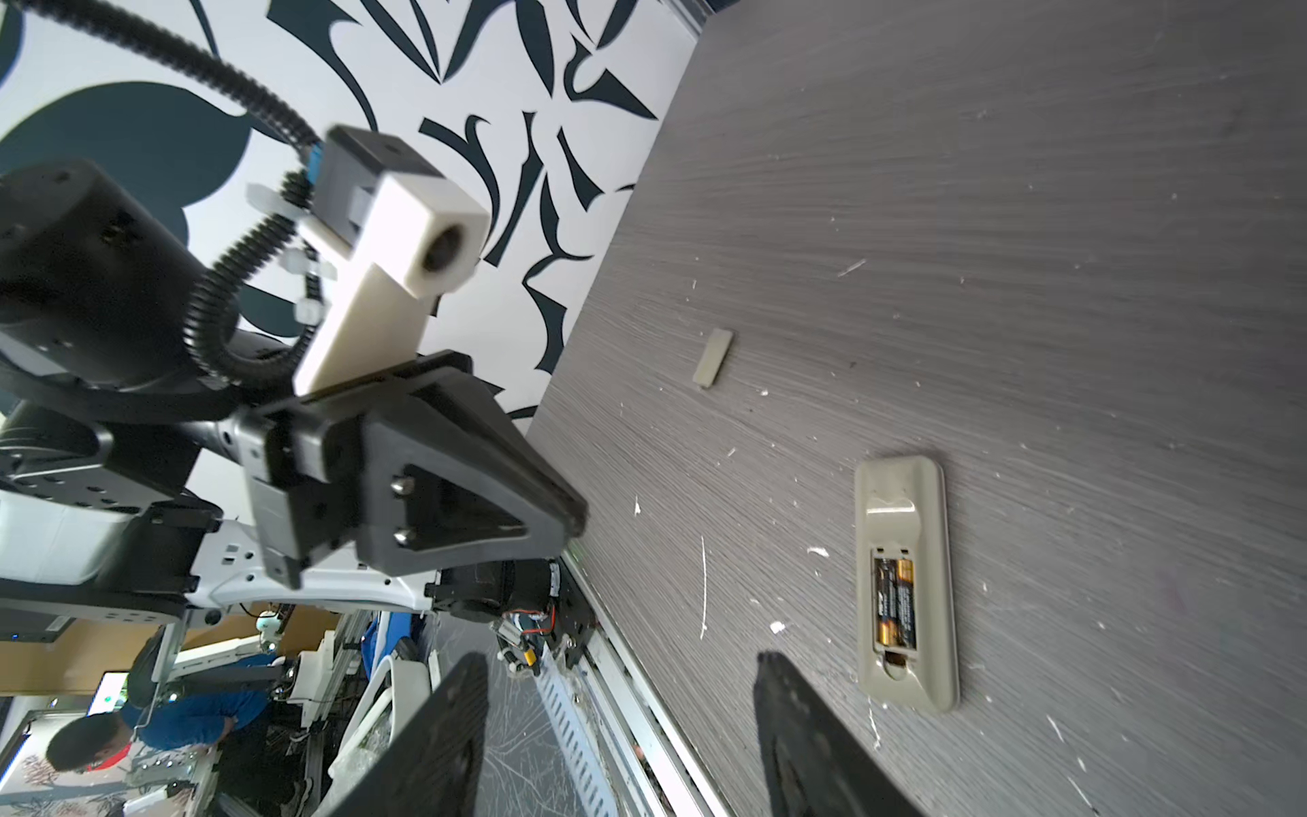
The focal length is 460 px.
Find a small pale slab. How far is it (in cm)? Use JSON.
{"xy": [712, 357], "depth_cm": 46.9}
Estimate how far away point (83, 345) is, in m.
0.154
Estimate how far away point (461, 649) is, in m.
0.700
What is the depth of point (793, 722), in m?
0.073
